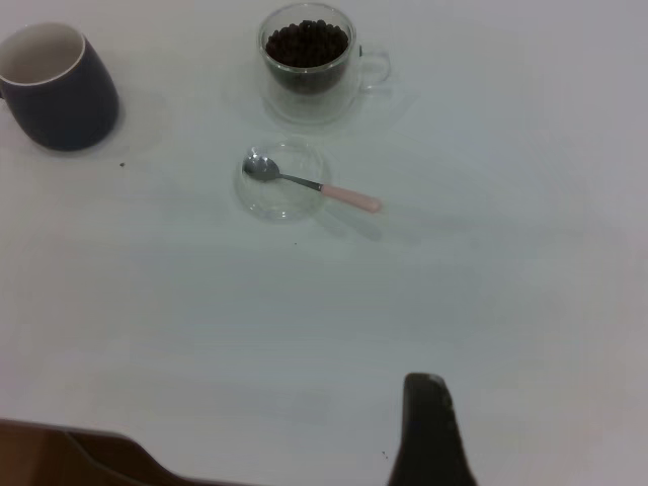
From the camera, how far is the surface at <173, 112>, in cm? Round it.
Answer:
60 cm
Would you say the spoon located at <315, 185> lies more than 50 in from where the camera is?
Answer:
no
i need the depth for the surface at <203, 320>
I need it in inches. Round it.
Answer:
20 in
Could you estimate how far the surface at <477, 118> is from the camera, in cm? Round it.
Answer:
58 cm
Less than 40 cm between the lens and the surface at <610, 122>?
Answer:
no
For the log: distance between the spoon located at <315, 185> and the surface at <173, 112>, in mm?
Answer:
164 mm
